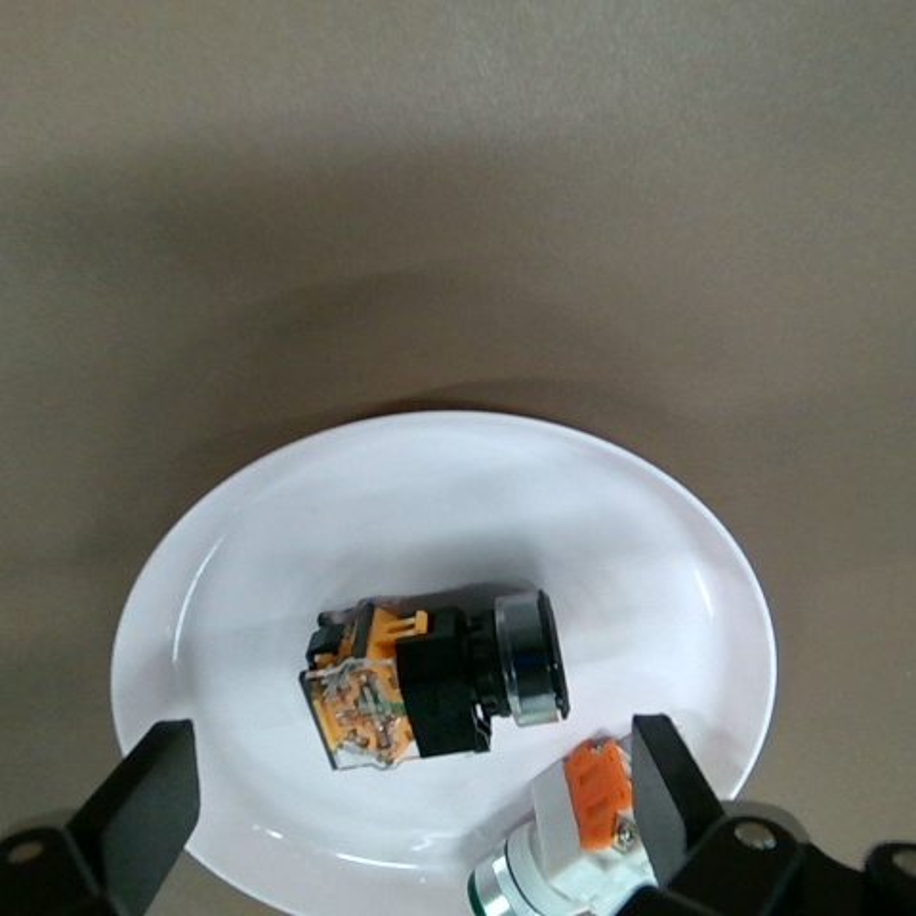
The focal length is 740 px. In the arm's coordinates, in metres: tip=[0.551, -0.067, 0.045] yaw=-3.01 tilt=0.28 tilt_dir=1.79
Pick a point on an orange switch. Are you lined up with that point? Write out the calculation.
Orange switch: at (432, 678)
Where the gripper would land: (415, 653)
Offset right in the image ≈ 0.003 m
Offset up in the image ≈ -0.004 m
Image right, in the arm's axes = (cos(yaw), sin(yaw)) = (cos(-3.01), sin(-3.01)) = (-0.991, -0.131)
Image up, in the arm's axes = (-sin(yaw), cos(yaw)) = (0.131, -0.991)
Move = offset right × image right + offset up × image up = 0.003 × (-0.991, -0.131) + (-0.004) × (0.131, -0.991) = (-0.003, 0.004) m
Goal = tip + move = (0.551, -0.067) + (-0.003, 0.004) = (0.548, -0.063) m
Length of the move = √((-0.003)² + 0.004²) = 0.005 m
Lined up (within 0.02 m)? 0.005 < 0.02, so yes
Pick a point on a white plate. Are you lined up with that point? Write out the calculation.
White plate: at (268, 556)
Where the gripper would land: (415, 653)
Offset right in the image ≈ -0.041 m
Offset up in the image ≈ 0.018 m
Image right, in the arm's axes = (cos(yaw), sin(yaw)) = (cos(-3.01), sin(-3.01)) = (-0.991, -0.131)
Image up, in the arm's axes = (-sin(yaw), cos(yaw)) = (0.131, -0.991)
Move = offset right × image right + offset up × image up = -0.041 × (-0.991, -0.131) + 0.018 × (0.131, -0.991) = (0.043, -0.012) m
Goal = tip + move = (0.551, -0.067) + (0.043, -0.012) = (0.594, -0.079) m
Length of the move = √(0.043² + (-0.012)²) = 0.045 m
Lined up (within 0.02 m)? 0.045 ≥ 0.02, so no
